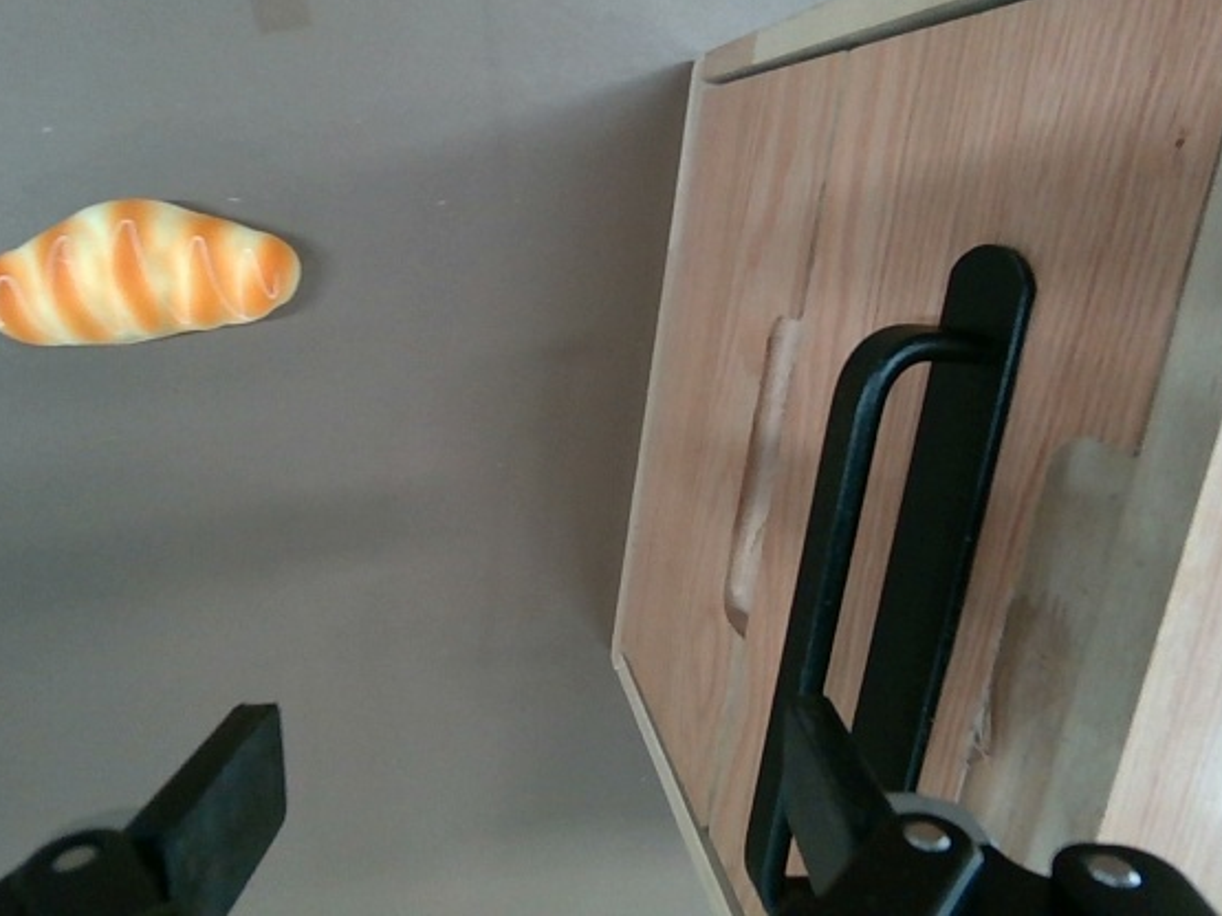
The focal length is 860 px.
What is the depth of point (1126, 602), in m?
0.156
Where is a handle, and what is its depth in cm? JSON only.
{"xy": [906, 586], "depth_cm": 22.2}
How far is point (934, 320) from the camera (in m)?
0.224
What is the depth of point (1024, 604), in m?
0.185
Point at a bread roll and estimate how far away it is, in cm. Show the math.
Pixel: (137, 274)
Opposite edges: (120, 201), (143, 340)
Size in pixels = √((143 − 120)² + (340 − 201)²) = 141 px
Actual size ≈ 6.1 cm
Depth = focal length × actual size / size in pixels = 860 × 6.1 / 141 = 37.2 cm
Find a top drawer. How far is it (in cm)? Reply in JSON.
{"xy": [873, 346], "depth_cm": 19.9}
